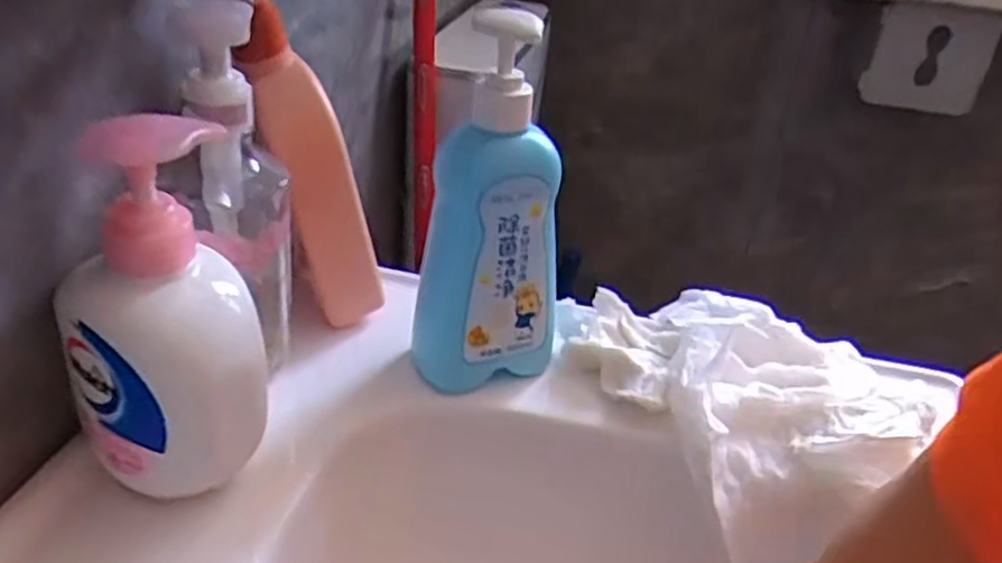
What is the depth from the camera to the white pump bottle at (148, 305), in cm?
34.1
